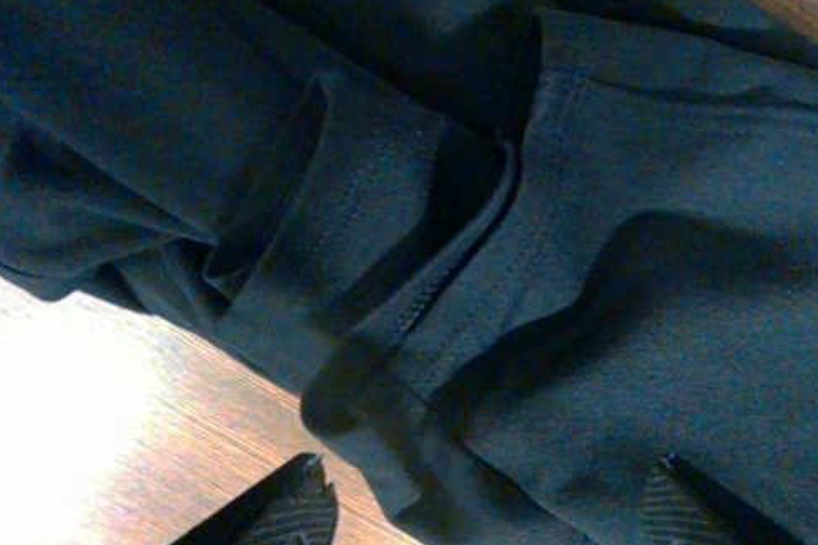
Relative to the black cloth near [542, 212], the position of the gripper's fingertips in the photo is lower.
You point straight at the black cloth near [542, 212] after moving 1 cm right and 3 cm up.
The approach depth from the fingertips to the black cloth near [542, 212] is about 5 cm.
